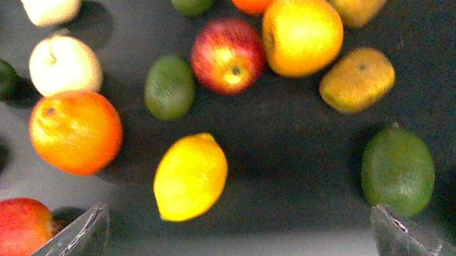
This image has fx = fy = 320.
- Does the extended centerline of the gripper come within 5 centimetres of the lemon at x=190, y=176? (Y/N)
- N
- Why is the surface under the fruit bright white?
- The surface isn't bright white; it's dark gray.
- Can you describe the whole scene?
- Several round and oval fruit-like items in yellow, orange, red, green and pale cream are scattered over a dark gray surface, seen from above. Some are cut off by the edges of the photo. The tips of a gripper can be seen at the bottom left and bottom right.
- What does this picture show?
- It shows a variety of colorful fruits or fruit-like items spread out on a dark surface, with parts of a gripper at the bottom edge.
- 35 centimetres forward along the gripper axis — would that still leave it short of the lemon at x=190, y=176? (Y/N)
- N
